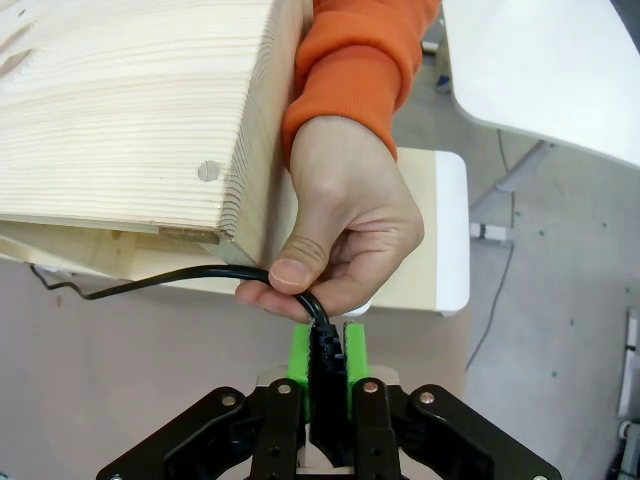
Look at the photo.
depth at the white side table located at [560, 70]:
56 centimeters
